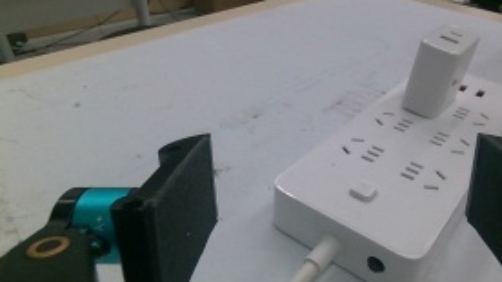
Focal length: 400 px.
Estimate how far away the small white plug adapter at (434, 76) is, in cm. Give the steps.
True size ≈ 6.2 cm
Edges: (419, 113), (455, 27)
Size in pixels = sqrt((455 - 419)^2 + (113 - 27)^2) = 93 px
Distance = focal length * true size / size in pixels = 400 * 6.2 / 93 = 26.7 cm
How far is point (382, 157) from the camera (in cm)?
23.2
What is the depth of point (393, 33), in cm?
52.1
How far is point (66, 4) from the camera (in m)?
1.756
